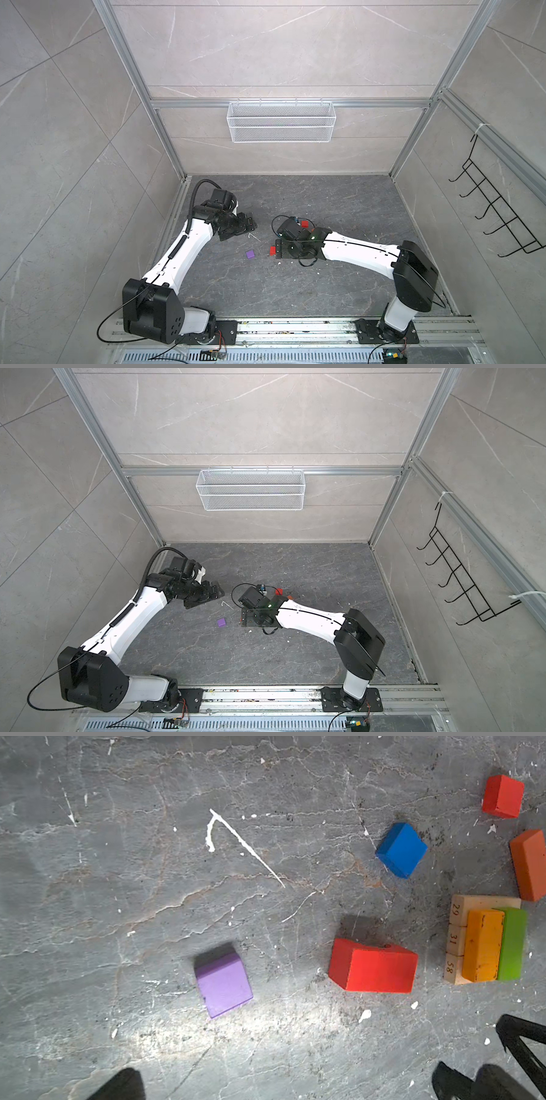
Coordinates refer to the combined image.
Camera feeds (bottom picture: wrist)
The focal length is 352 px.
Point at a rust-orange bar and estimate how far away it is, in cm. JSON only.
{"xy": [532, 865], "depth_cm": 33.6}
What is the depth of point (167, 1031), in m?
0.232
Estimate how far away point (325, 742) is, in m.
0.251
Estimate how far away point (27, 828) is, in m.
0.189
